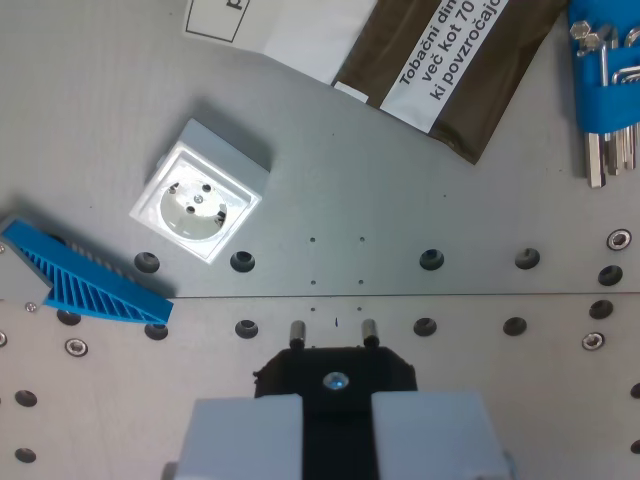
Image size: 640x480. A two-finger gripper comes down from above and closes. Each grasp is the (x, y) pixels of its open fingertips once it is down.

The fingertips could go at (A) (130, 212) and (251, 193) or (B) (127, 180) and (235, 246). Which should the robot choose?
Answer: B

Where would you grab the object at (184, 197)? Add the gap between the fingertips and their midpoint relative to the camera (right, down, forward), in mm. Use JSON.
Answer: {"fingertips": [[145, 151], [252, 224]], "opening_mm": 81, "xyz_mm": [-78, -33, 400]}

